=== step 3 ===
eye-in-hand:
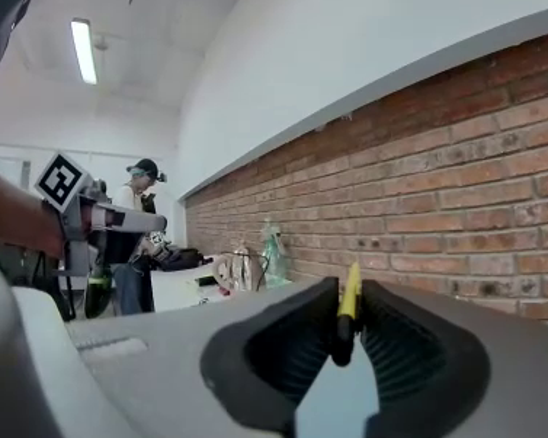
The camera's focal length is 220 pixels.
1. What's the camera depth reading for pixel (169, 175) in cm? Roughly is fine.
357 centimeters
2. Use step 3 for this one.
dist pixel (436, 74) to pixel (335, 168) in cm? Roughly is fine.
47 centimeters
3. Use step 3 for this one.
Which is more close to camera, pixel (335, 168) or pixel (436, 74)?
Pixel (436, 74)
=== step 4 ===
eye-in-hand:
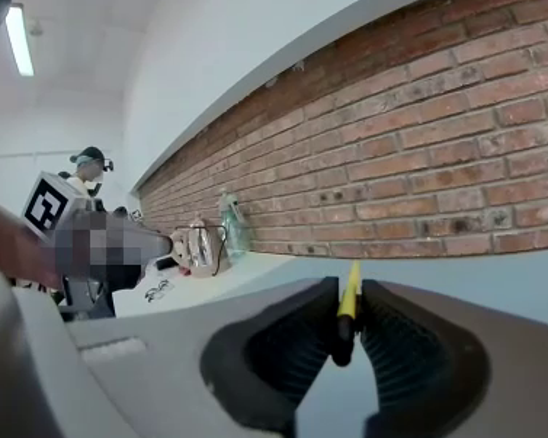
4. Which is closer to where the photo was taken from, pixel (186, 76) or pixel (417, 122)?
Pixel (417, 122)
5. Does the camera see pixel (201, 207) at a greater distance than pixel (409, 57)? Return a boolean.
True
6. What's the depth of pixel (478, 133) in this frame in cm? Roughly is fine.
31 centimeters
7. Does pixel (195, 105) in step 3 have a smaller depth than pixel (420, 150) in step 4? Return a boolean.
False
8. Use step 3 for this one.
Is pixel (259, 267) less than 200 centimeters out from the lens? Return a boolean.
True
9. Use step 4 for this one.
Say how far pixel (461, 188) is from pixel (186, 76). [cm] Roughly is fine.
130 centimeters
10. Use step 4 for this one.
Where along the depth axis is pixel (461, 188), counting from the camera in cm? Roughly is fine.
37 centimeters
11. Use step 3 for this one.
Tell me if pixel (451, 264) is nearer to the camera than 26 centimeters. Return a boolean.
False
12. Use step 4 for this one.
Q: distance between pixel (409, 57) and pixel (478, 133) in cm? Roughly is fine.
26 centimeters
